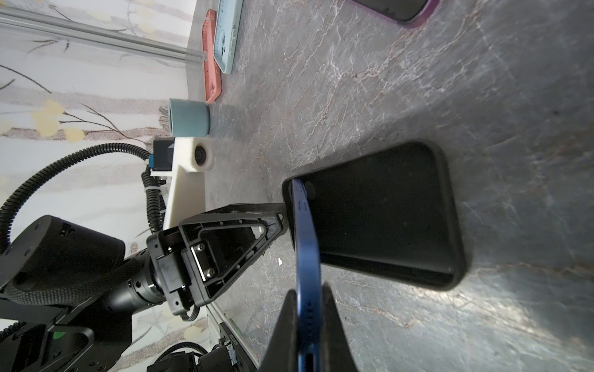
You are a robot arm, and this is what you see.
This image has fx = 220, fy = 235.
Question: Along the viewing direction, how far away is the spot at pixel column 498, row 251? No need to be exact. Write numbers in words.
Answer: Nine centimetres

Question: depth of the spot at pixel column 52, row 85
No need to be exact. Write numbers in words.
Answer: Fifty-nine centimetres

Question: Work out how far the spot at pixel column 343, row 47 is from the camera's viewpoint. No need to be exact. Write numbers in words.
Answer: Sixteen centimetres

Question: How far away from the viewer does the spot at pixel column 466, row 188 sit? No need to be exact. Write numbers in words.
Answer: Ten centimetres

